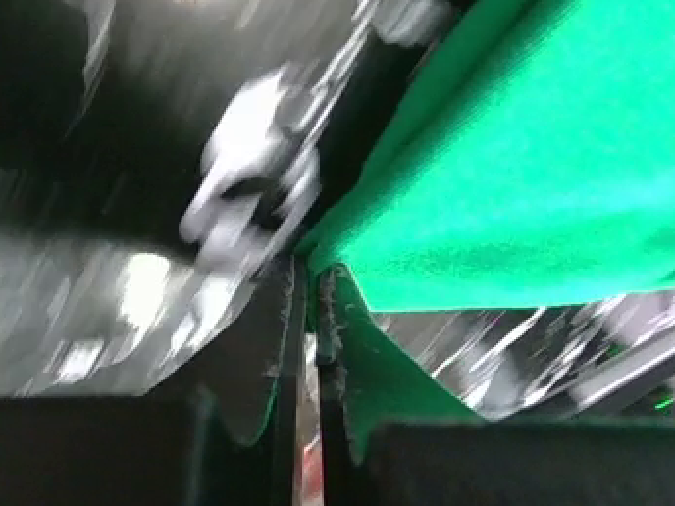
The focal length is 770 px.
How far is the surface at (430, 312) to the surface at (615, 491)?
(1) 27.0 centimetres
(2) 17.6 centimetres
2
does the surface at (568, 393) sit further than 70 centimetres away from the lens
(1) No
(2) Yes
1
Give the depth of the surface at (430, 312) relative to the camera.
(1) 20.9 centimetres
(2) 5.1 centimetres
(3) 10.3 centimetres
1
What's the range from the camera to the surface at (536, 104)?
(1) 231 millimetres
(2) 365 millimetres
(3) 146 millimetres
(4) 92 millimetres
3
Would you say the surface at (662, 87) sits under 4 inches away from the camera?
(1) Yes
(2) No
2
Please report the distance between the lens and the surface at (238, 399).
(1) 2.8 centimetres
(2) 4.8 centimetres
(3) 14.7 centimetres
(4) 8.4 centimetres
4
